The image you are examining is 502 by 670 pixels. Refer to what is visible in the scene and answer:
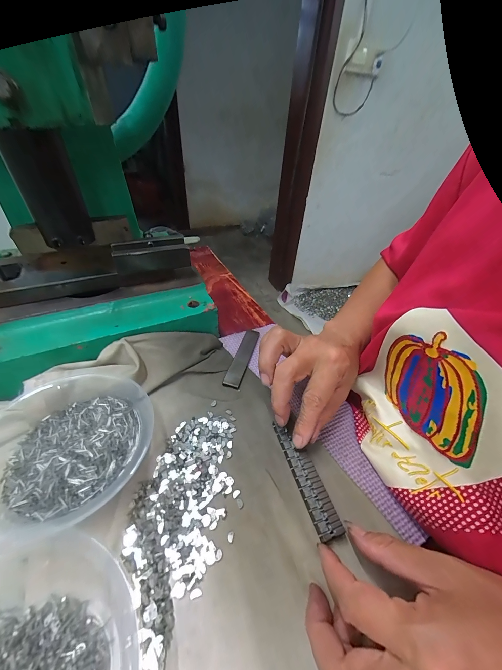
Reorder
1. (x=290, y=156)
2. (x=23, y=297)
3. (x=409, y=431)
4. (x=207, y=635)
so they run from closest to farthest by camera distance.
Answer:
(x=207, y=635), (x=409, y=431), (x=23, y=297), (x=290, y=156)

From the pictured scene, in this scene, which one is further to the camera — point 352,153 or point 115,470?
point 352,153

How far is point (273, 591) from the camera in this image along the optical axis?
6.58 inches

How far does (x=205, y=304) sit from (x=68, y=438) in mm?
188

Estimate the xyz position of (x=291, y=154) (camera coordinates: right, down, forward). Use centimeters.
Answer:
(19.2, -86.3, 122.9)

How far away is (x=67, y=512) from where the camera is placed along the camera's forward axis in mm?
170

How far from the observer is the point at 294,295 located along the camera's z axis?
177.8 cm

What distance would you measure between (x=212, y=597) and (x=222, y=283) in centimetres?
40.2

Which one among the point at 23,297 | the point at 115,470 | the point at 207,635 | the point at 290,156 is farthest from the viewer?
the point at 290,156

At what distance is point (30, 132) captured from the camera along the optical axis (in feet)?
0.642

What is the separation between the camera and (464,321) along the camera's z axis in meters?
0.160

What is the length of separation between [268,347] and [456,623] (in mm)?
175

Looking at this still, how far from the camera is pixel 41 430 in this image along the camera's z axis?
0.706 feet

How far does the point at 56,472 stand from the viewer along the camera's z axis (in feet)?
0.619

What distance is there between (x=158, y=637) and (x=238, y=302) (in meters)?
0.363

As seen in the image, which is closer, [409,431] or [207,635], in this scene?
[207,635]

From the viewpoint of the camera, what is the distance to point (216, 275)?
0.486m

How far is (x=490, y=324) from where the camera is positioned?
0.147 metres

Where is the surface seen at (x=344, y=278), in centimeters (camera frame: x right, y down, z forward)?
(69.6, -41.6, 191.0)

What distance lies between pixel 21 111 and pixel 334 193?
152.7 cm

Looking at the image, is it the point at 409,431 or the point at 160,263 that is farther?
the point at 160,263

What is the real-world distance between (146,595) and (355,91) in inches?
61.85

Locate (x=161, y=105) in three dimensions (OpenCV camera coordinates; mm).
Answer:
(-131, -336, 376)
